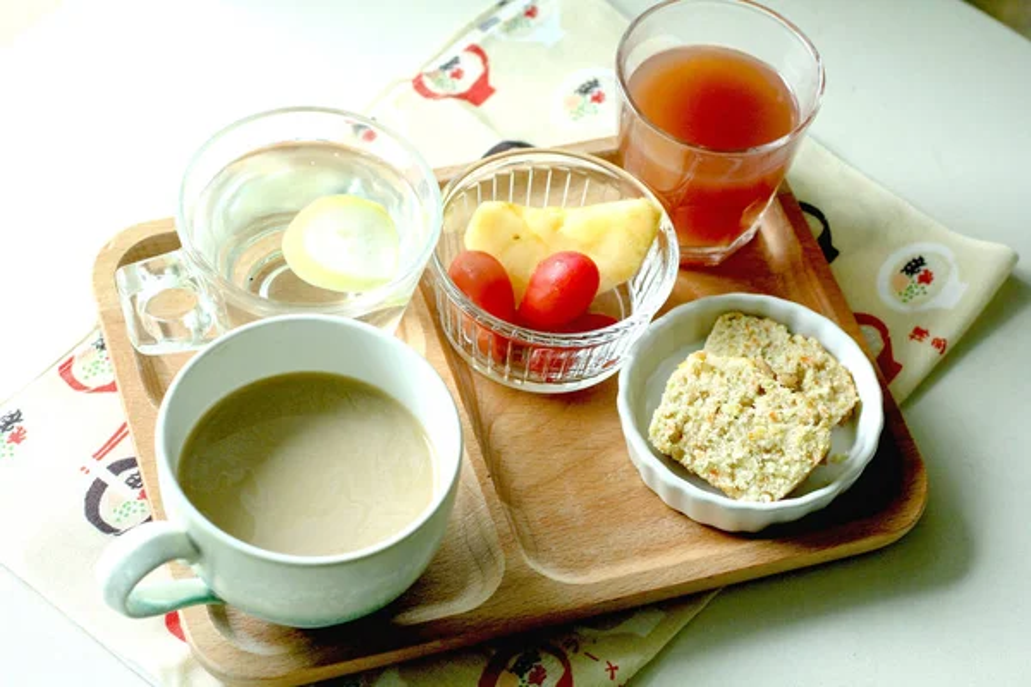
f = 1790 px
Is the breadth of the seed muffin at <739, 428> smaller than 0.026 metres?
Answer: nope
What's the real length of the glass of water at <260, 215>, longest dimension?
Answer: 0.125 metres
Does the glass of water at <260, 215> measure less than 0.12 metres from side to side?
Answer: yep
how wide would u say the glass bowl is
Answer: 0.091 metres
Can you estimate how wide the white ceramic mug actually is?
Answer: 0.095 metres
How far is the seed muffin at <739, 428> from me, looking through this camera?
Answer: 0.632 metres
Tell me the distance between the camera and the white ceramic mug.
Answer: 0.528 metres
